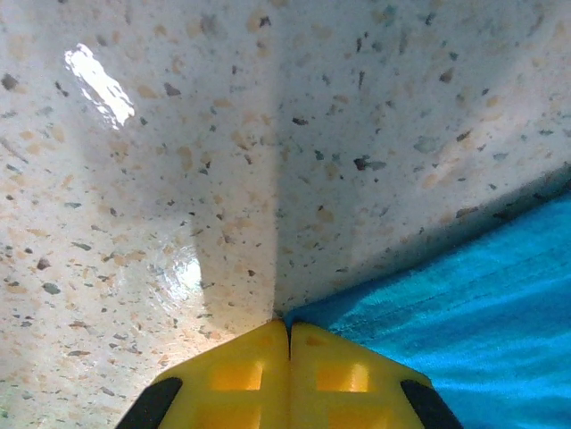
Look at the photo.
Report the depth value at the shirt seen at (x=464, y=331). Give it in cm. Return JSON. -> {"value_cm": 9.3}
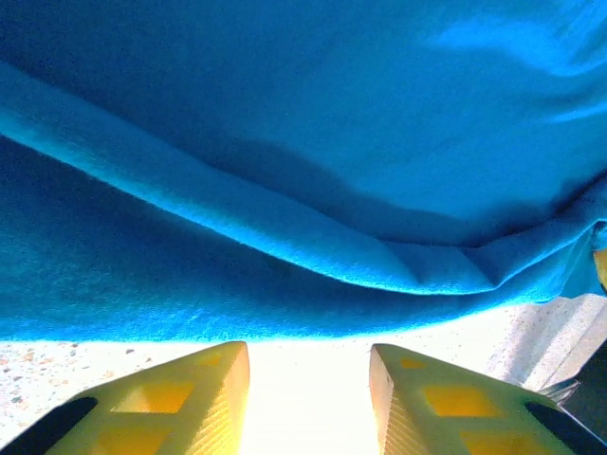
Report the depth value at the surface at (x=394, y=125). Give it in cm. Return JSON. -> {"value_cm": 13.4}
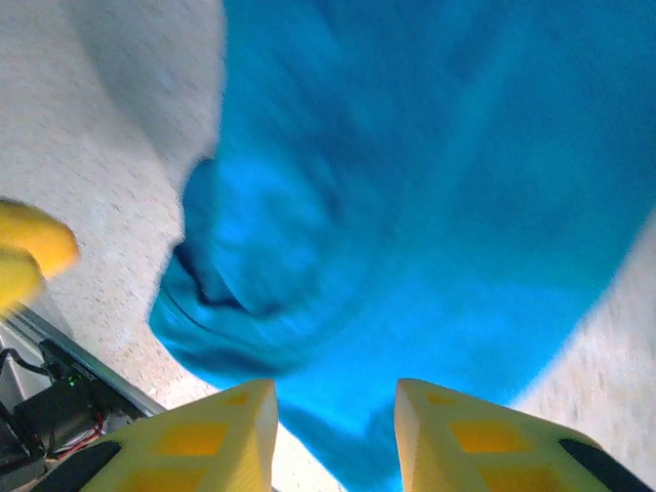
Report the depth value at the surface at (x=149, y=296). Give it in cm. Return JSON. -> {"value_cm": 30.8}
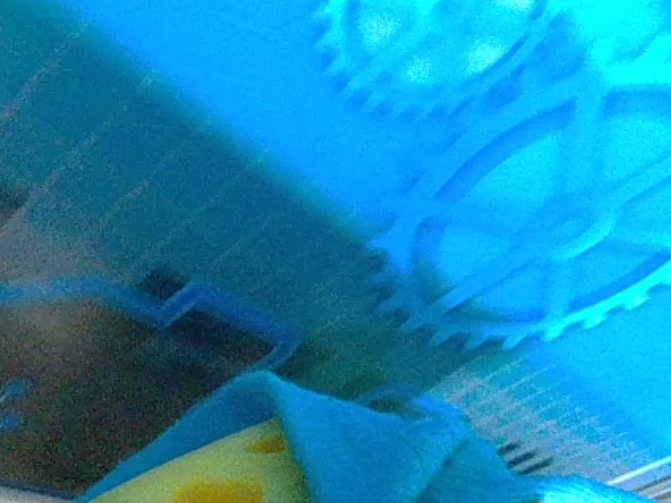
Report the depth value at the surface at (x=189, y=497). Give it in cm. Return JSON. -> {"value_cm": 7.0}
